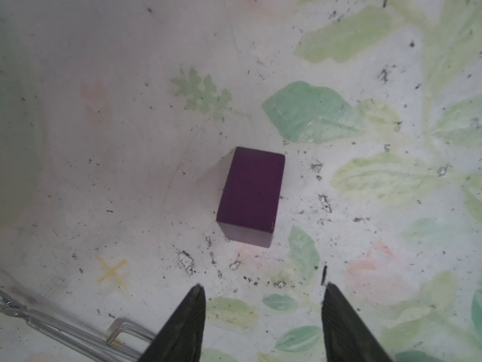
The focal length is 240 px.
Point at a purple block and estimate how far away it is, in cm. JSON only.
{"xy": [248, 207], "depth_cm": 12.2}
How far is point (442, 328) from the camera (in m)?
0.155
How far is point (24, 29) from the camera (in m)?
0.137
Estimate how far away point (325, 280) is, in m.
0.157
